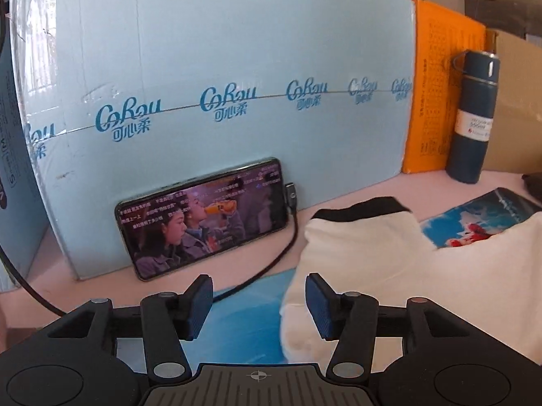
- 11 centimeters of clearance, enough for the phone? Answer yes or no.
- yes
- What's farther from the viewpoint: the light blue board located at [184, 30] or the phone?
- the phone
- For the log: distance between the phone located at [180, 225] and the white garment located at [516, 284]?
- approximately 31.9 centimeters
